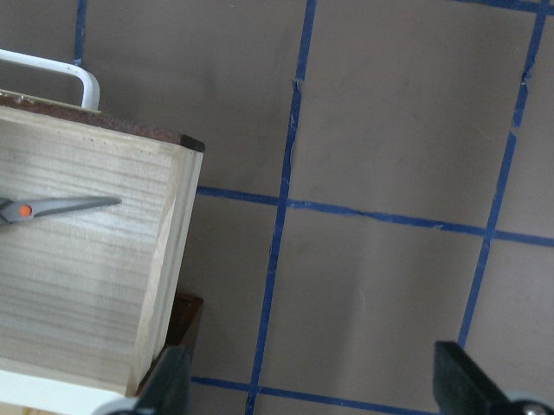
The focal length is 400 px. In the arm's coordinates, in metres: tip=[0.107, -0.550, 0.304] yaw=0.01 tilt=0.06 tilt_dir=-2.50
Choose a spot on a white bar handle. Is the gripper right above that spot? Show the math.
White bar handle: at (91, 88)
Where the gripper would land: (303, 223)
Error right in the picture ≈ -0.166 m
Error up in the picture ≈ 0.134 m
Picture right, in the arm's axes = (cos(yaw), sin(yaw)) = (cos(0.01), sin(0.01)) = (1.000, 0.010)
Picture up, in the arm's axes = (-sin(yaw), cos(yaw)) = (-0.010, 1.000)
Move = error right × picture right + error up × picture up = -0.166 × (1.000, 0.010) + 0.134 × (-0.010, 1.000) = (-0.167, 0.132) m
Target = tip + move = (0.107, -0.550) + (-0.167, 0.132) = (-0.060, -0.418) m
Length of the move = √((-0.167)² + 0.132²) = 0.213 m
Lined up (within 0.02 m)? 0.213 ≥ 0.02, so no
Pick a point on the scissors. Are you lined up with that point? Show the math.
Scissors: at (20, 211)
Where the gripper would land: (303, 223)
Error right in the picture ≈ -0.250 m
Error up in the picture ≈ 0.033 m
Picture right, in the arm's axes = (cos(yaw), sin(yaw)) = (cos(0.01), sin(0.01)) = (1.000, 0.010)
Picture up, in the arm's axes = (-sin(yaw), cos(yaw)) = (-0.010, 1.000)
Move = error right × picture right + error up × picture up = -0.250 × (1.000, 0.010) + 0.033 × (-0.010, 1.000) = (-0.250, 0.031) m
Target = tip + move = (0.107, -0.550) + (-0.250, 0.031) = (-0.143, -0.519) m
Length of the move = √((-0.250)² + 0.031²) = 0.252 m
Lined up (within 0.02 m)? 0.252 ≥ 0.02, so no
